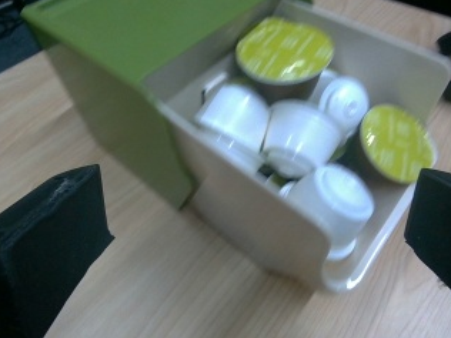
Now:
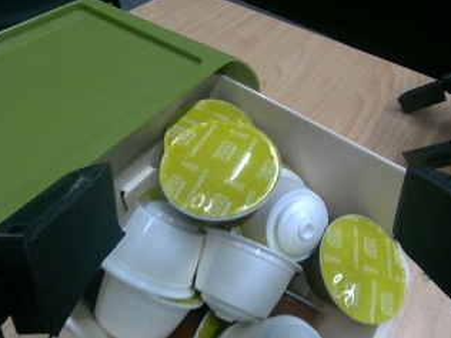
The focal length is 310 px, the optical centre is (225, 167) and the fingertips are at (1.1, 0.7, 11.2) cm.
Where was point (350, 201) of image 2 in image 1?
[388, 95]
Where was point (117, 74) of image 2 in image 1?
out of view
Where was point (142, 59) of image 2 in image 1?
out of view
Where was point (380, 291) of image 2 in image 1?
[410, 160]
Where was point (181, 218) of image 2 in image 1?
[255, 94]
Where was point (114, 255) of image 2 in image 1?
[207, 115]
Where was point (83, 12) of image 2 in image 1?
out of view
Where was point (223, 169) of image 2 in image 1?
[289, 53]
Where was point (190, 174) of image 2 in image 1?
[264, 56]
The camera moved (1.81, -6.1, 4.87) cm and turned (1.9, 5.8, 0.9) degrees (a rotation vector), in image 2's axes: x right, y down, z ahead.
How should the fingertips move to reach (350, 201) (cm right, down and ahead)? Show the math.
Match in image 1: (388, 95)
Lens distortion: small
Corrected for the turn = (388, 95) rotated by (-1.9, -5.8, -0.9) degrees = (348, 107)
Disparity in y = 107 − 201 = -94 px
Pixels from centre = 107 − 167 = -60 px
Depth = (focal length × move down − pixels from centre × move ahead) / disparity = (310 × (-6.1) − (-60) × 4.87) / (-94) = (-1891 − (-292.2)) / (-94) = -1598.8 / (-94) = 17.0 cm
Right of the camera = (x − centre x) × depth / focal length = (350 − 225) × 17.0 / 310 = 6.9 cm
Down from the camera = (y − centre y) × depth / focal length = (201 − 167) × 17.0 / 310 = 1.9 cm
Offset = (right, down, depth) − fingertips = (6.9, 1.9, 17.0) − (1.1, 0.7, 11.2) = (5.8, 1.2, 5.8) cm
Would closing now pinch that exact spot? no
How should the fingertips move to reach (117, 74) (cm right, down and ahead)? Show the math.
Match in image 1: out of view, so can't triangulate
Depth ≈ 15.9 cm
Right of the camera = (x − centre x) × depth / focal length = (117 − 225) × 15.9 / 310 = -5.5 cm
Down from the camera = (y − centre y) × depth / focal length = (74 − 167) × 15.9 / 310 = -4.8 cm
Offset = (right, down, depth) − fingertips = (-5.5, -4.8, 15.9) − (1.1, 0.7, 11.2) = (-6.6, -5.5, 4.7) cm
Would closing now pinch that exact spot? no
